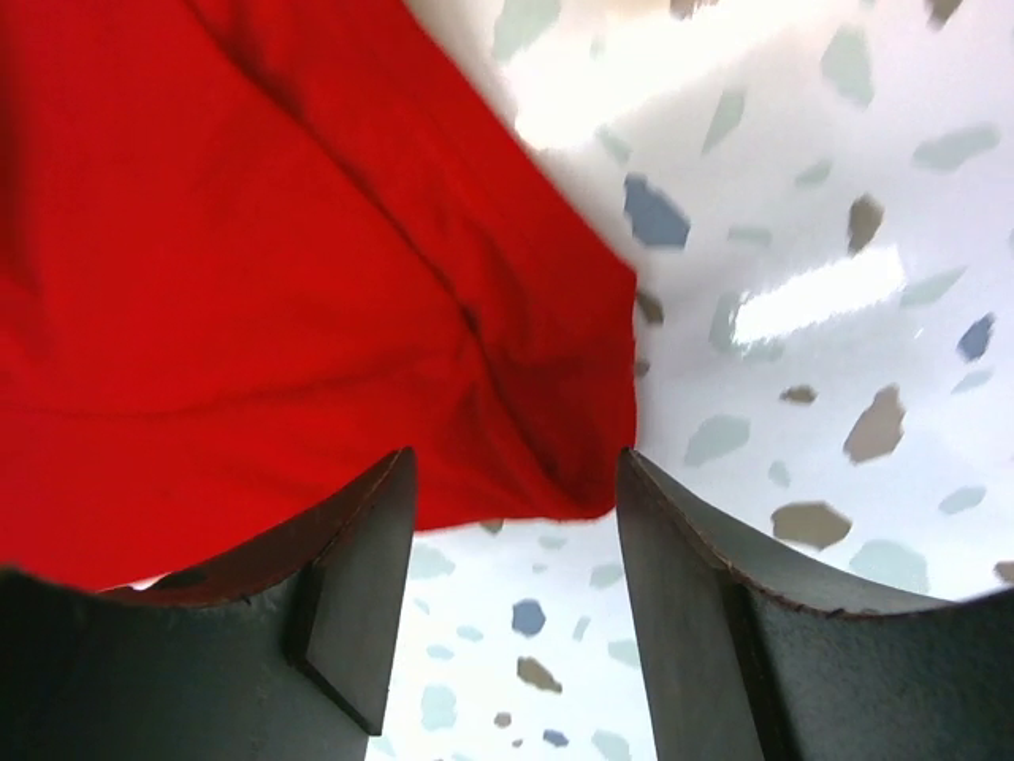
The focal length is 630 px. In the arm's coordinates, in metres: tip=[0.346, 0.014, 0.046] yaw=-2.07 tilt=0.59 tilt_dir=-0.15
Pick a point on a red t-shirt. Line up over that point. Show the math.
Red t-shirt: pixel (238, 238)
Going straight down, the gripper lands at: (540, 416)
Error right in the picture: about -0.088 m
Error up in the picture: about 0.049 m
Picture right, in the arm's axes = (cos(yaw), sin(yaw)) = (cos(-2.07), sin(-2.07)) = (-0.479, -0.878)
Picture up, in the arm's axes = (-sin(yaw), cos(yaw)) = (0.878, -0.479)
Move = error right * picture right + error up * picture up = -0.088 * (-0.479, -0.878) + 0.049 * (0.878, -0.479) = (0.085, 0.054) m
Goal = tip + move = (0.346, 0.014) + (0.085, 0.054) = (0.431, 0.068) m
Length of the move = sqrt(0.085^2 + 0.054^2) = 0.101 m
Lined up before moving (within 0.02 m)? 0.101 >= 0.02, so no
